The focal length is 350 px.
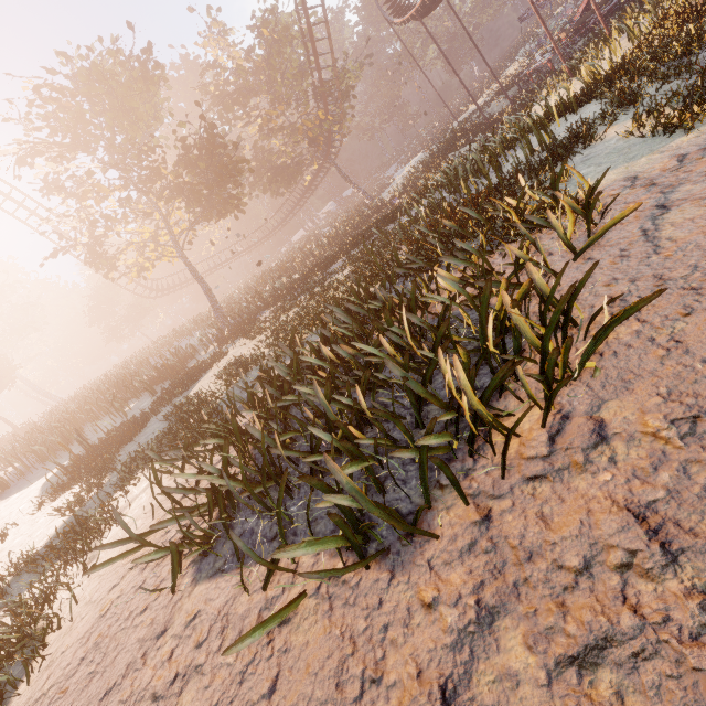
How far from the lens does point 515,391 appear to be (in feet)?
9.42

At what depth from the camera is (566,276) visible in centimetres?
383

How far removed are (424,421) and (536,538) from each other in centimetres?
150

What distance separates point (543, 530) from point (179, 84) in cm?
9080

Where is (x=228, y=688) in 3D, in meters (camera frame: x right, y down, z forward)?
(-0.80, 2.17, 2.28)

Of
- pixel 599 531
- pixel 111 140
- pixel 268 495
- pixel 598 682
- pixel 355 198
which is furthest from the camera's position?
pixel 355 198

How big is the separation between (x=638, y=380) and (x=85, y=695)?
508cm

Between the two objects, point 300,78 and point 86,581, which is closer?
point 86,581

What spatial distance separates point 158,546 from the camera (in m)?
4.25

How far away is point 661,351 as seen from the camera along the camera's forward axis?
2.31 m

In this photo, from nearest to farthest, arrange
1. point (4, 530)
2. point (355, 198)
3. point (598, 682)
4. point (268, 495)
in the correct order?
point (598, 682) < point (268, 495) < point (4, 530) < point (355, 198)

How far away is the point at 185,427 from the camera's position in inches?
338

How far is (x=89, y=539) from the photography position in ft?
19.9

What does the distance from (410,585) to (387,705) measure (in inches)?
21.3

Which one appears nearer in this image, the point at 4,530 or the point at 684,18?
the point at 4,530

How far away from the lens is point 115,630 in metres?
3.62

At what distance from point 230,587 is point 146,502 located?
4.13 m

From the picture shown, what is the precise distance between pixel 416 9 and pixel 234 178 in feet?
60.3

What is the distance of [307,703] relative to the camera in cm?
192

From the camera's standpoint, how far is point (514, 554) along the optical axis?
1876mm

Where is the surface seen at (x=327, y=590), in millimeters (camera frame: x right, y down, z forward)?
(-179, 1639, 2434)

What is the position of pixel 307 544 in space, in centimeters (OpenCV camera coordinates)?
(-27, 115, 212)

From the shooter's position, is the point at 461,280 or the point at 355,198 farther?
the point at 355,198
